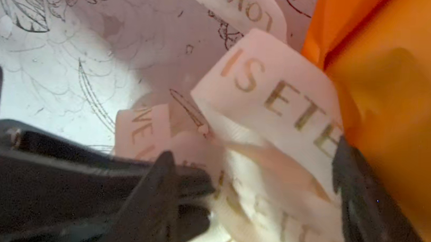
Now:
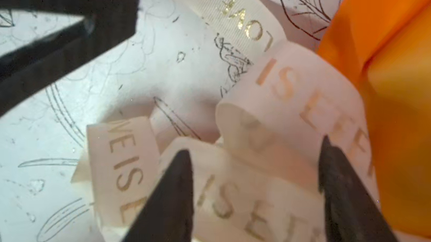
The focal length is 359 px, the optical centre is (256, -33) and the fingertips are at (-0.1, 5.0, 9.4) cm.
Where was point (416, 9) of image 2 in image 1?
out of view
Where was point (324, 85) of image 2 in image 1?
[291, 76]
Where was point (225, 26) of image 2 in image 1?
[227, 15]
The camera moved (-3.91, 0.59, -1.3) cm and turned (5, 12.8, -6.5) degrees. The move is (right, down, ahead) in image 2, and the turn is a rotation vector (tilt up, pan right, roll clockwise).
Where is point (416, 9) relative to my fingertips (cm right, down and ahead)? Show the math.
In image 1: out of view, so can't triangulate
Estimated depth ≈ 11.5 cm
Right of the camera = (x − centre x) × depth / focal length = (416 − 256) × 11.5 / 359 = 5.1 cm
Down from the camera = (y − centre y) × depth / focal length = (9 − (-33)) × 11.5 / 359 = 1.3 cm
From the fingertips = (right, down, depth) − fingertips = (5.1, 1.3, 11.5) − (-0.1, 5.0, 9.4) = (5.2, -3.7, 2.1) cm
Between the fingers? no
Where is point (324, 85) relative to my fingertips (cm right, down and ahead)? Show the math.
In image 1: (291, 76)
Lens distortion: small
Corrected for the turn = (291, 76) rotated by (-5, -12.8, 6.5) degrees = (195, 111)
Shift in x = 195 − 324 = -129 px
Pixels from centre = 195 − 256 = -61 px
Depth = (focal length × move right − pixels from centre × move ahead) / shift = (359 × (-3.91) − (-61) × (-1.3)) / (-129) = (-1403.69 − 79.3) / (-129) = -1482.99 / (-129) = 11.5 cm
Right of the camera ≈ 2.2 cm
Down from the camera ≈ 3.6 cm
From the fingertips = (right, down, depth) − fingertips = (2.2, 3.6, 11.5) − (-0.1, 5.0, 9.4) = (2.3, -1.4, 2.1) cm
Between the fingers? no
